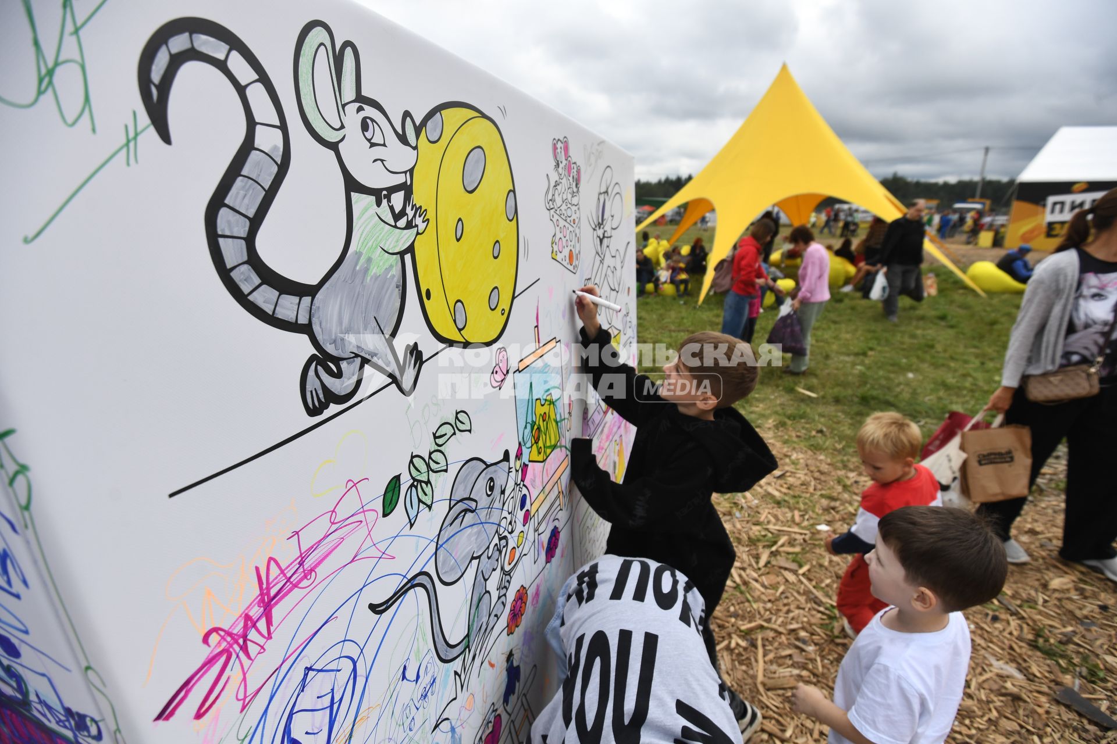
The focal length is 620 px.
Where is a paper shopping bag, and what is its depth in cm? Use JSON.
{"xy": [996, 462], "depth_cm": 201.5}
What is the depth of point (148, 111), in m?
0.68
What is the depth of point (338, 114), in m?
0.83
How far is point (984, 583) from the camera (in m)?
1.21
